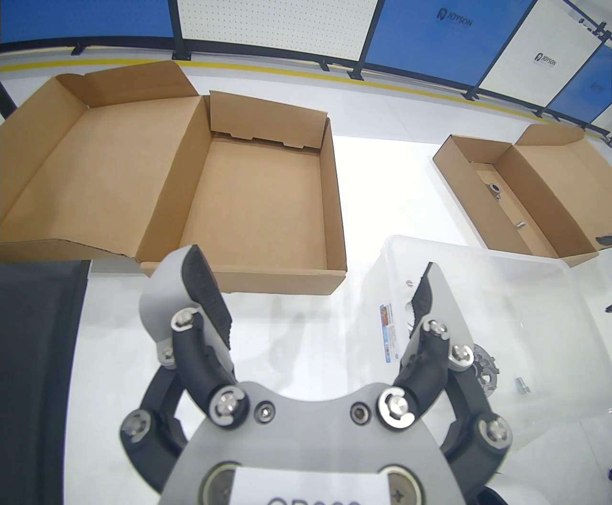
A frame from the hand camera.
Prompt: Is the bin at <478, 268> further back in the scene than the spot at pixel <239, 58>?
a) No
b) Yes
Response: a

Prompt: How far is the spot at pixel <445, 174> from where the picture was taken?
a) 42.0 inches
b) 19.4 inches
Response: b

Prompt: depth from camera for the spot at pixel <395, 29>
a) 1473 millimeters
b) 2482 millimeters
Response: a

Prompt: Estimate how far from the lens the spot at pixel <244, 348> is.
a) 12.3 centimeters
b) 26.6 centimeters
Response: b

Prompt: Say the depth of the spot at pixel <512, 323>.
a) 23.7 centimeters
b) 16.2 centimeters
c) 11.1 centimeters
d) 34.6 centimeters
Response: d

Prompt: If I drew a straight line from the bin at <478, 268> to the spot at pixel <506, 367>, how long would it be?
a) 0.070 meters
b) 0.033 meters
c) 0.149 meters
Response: c

